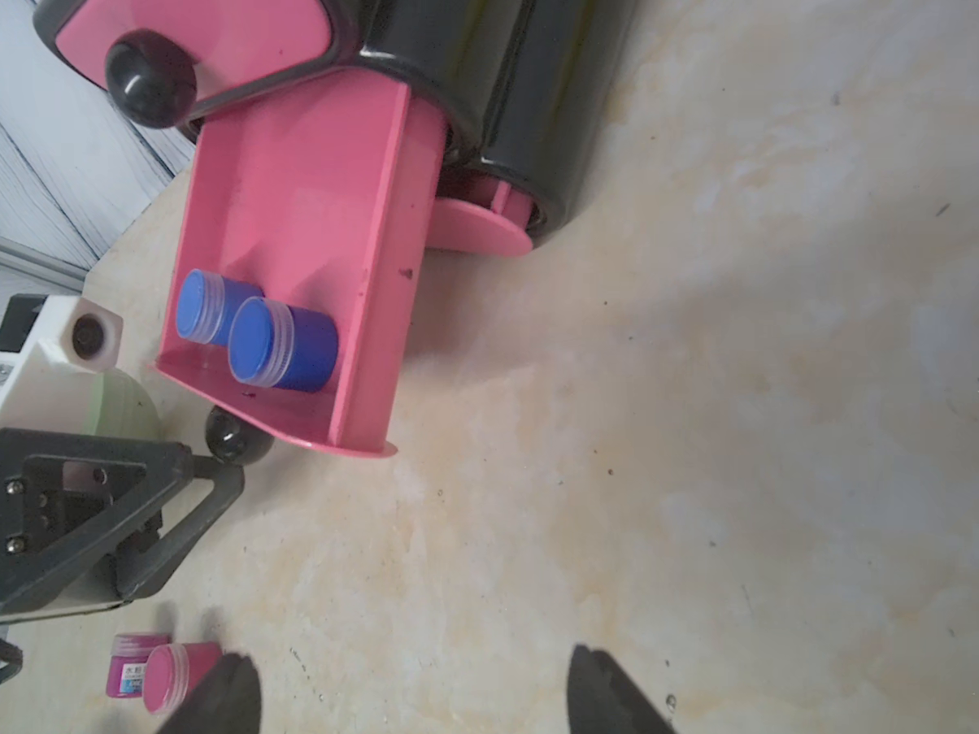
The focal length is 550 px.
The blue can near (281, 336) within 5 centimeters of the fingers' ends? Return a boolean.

false

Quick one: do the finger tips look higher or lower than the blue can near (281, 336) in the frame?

lower

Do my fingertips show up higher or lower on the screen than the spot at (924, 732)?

higher

